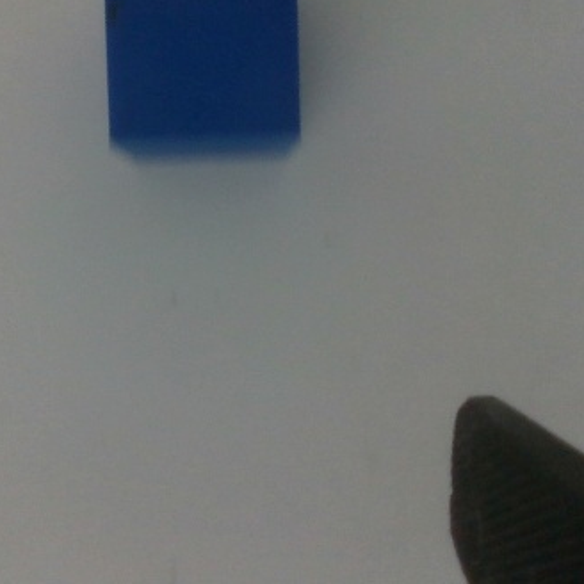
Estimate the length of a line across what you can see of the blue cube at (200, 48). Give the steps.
Physical size ≈ 5.0 cm
Edges: (107, 51), (297, 46)
Size in pixels = √((297 - 107)² + (51 - 46)²) = 190 px
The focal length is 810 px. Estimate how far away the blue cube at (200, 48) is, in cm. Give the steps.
Distance = focal length · physical size / size in pixels = 810 · 5.0 / 190 = 21.3 cm
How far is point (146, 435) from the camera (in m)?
0.27
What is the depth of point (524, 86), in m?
0.26
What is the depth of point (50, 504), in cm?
26.7
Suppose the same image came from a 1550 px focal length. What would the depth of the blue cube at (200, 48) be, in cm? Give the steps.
Distance = focal length · physical size / size in pixels = 1550 · 5.0 / 190 = 40.8 cm
